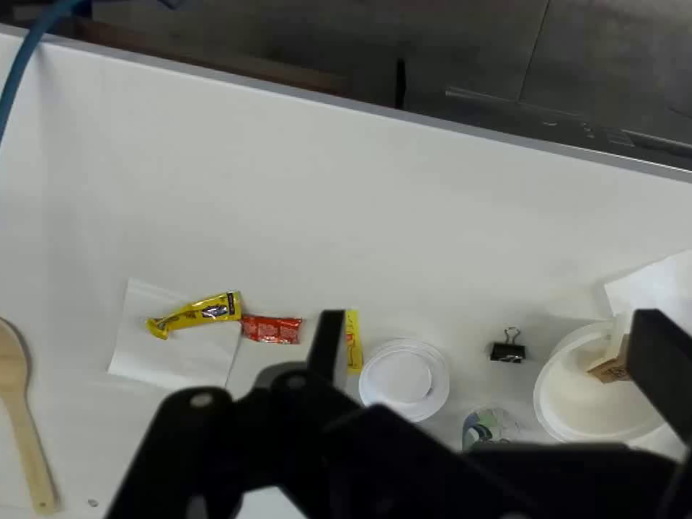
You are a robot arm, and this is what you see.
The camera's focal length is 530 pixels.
Q1. What's the depth of the white saucer at (405, 380) in this frame? [cm]
A1. 54.9 cm

Q2. Now determine: the spot at pixel (436, 257) or the spot at pixel (675, 366), which is farther from the camera?
A2. The spot at pixel (436, 257)

Q3. How much is the distance from the spot at pixel (626, 425) to the white saucer at (405, 380)? [cm]
A3. 22.9 cm

Q4. I'd like the distance from the camera to the spot at pixel (626, 425). [cm]
A4. 51.7 cm

Q5. What's the camera depth reading for the spot at pixel (553, 319)? [cm]
A5. 52.0 cm

Q6. Compute the depth of the spot at pixel (143, 252) in camera coordinates. [cm]
A6. 53.2 cm

Q7. Is the spot at pixel (569, 60) nearer the camera than the spot at pixel (136, 313), or is it the reverse?
A7. The spot at pixel (136, 313)

Q8. What distance separates the spot at pixel (436, 257) from the spot at pixel (569, 60)? [cm]
A8. 84.5 cm

